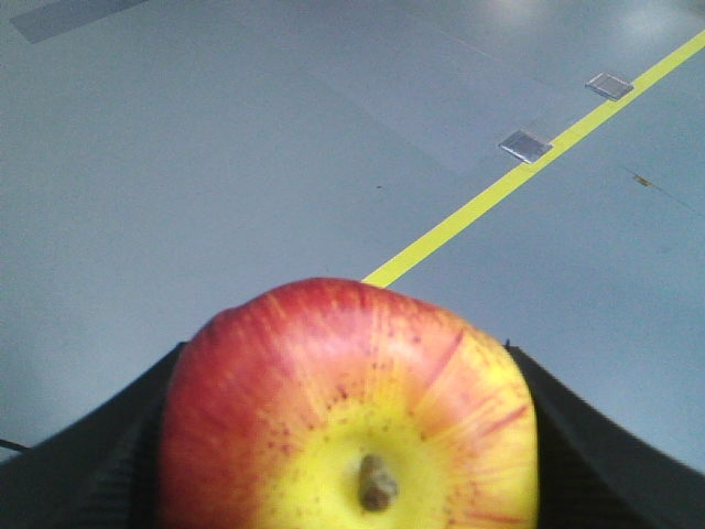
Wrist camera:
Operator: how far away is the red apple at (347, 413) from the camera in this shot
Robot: The red apple at (347, 413) appears at a camera distance of 8.8 cm.
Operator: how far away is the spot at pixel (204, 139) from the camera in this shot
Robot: The spot at pixel (204, 139) appears at a camera distance of 172.0 cm.
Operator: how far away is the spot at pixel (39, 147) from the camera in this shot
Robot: The spot at pixel (39, 147) appears at a camera distance of 171.1 cm.
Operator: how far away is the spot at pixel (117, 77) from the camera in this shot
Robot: The spot at pixel (117, 77) appears at a camera distance of 193.6 cm.
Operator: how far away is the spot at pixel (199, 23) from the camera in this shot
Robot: The spot at pixel (199, 23) appears at a camera distance of 215.6 cm.
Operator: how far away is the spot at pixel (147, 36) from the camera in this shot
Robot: The spot at pixel (147, 36) appears at a camera distance of 209.7 cm.
